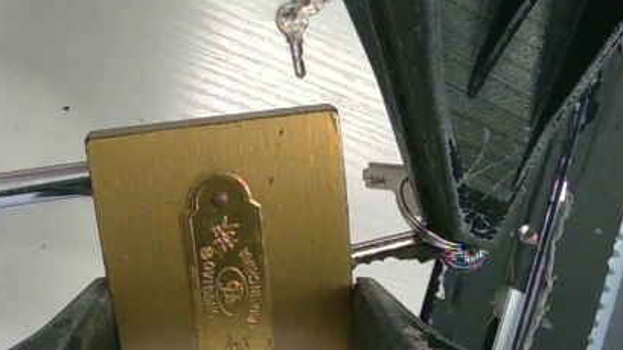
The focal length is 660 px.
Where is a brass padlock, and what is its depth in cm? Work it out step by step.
Pixel: (221, 210)
Edges: (108, 278), (350, 246)
Size in the image = √((350 - 108)² + (278 - 246)²) = 244 px
Real size ≈ 4.9 cm
Distance from the camera = focal length × real size / size in the image = 660 × 4.9 / 244 = 13.3 cm
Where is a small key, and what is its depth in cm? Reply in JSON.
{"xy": [293, 22], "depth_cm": 31.3}
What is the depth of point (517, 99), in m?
0.137
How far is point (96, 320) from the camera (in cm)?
11.7
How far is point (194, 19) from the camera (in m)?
0.298
